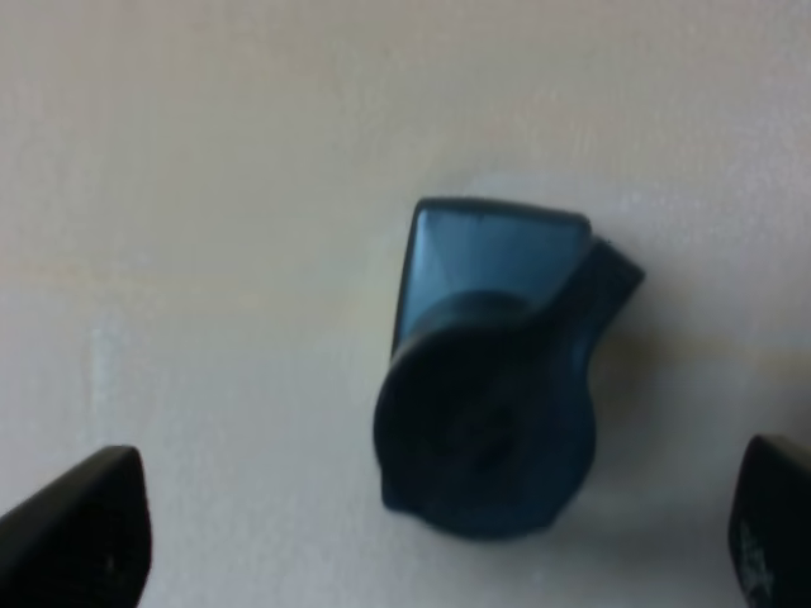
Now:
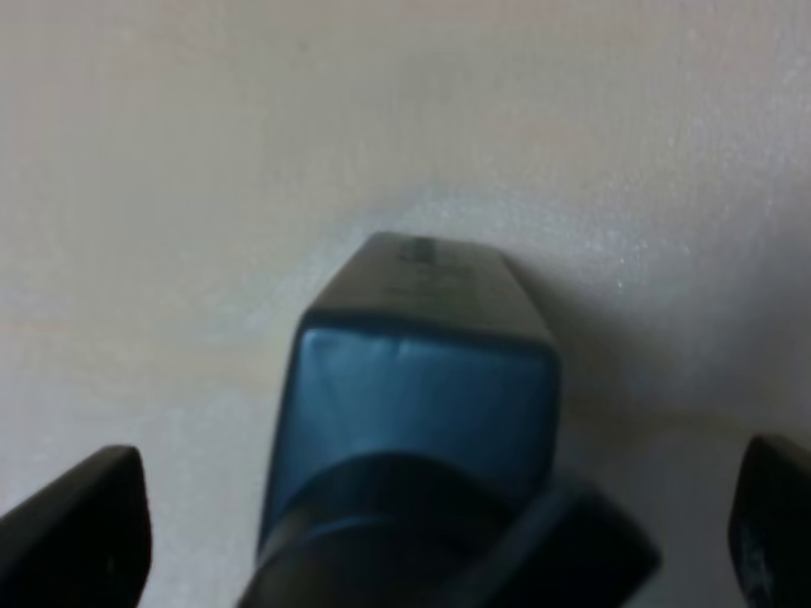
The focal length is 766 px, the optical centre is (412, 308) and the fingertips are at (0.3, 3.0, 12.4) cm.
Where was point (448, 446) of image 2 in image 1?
[518, 284]
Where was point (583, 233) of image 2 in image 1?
[612, 197]
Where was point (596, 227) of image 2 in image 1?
[622, 191]
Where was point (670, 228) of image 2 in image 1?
[684, 189]
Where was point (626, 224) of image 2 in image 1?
[647, 187]
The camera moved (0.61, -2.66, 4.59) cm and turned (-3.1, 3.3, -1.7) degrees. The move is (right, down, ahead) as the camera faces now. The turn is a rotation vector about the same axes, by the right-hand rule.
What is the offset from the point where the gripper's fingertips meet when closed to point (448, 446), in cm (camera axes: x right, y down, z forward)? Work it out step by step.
In image 1: (518, 284)
Lens distortion: small
Without the rotation = (518, 284) rotated by (3.1, -3.3, 1.7) degrees = (475, 245)
Disparity in y = 245 - 446 = -201 px
Pixels from centre = 245 - 308 = -63 px
Depth = (focal length * move down - pixels from centre * move ahead) / disparity = (766 * (-2.66) - (-63) * 4.59) / (-201) = (-2037.56 - (-289.17)) / (-201) = -1748.39 / (-201) = 8.7 cm
Right of the camera = (x - centre x) * depth / focal length = (448 - 412) * 8.7 / 766 = 0.4 cm
Down from the camera = (y - centre y) * depth / focal length = (446 - 308) * 8.7 / 766 = 1.6 cm
From the fingertips = (right, down, depth) - fingertips = (0.4, 1.6, 8.7) - (0.3, 3.0, 12.4) = (0.1, -1.4, -3.7) cm
Between the fingers? no
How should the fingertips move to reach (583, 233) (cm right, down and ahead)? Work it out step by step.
In image 1: (612, 197)
Lens distortion: small
Without the rotation = (612, 197) rotated by (3.1, -3.3, 1.7) degrees = (571, 161)
Disparity in y = 161 - 233 = -72 px
Pixels from centre = 161 - 308 = -147 px
Depth = (focal length * move down - pixels from centre * move ahead) / disparity = (766 * (-2.66) - (-147) * 4.59) / (-72) = (-2037.56 - (-674.73)) / (-72) = -1362.83 / (-72) = 18.9 cm
Right of the camera = (x - centre x) * depth / focal length = (583 - 412) * 18.9 / 766 = 4.2 cm
Down from the camera = (y - centre y) * depth / focal length = (233 - 308) * 18.9 / 766 = -1.9 cm
From the fingertips = (right, down, depth) - fingertips = (4.2, -1.9, 18.9) - (0.3, 3.0, 12.4) = (3.9, -4.9, 6.5) cm
Between the fingers? no
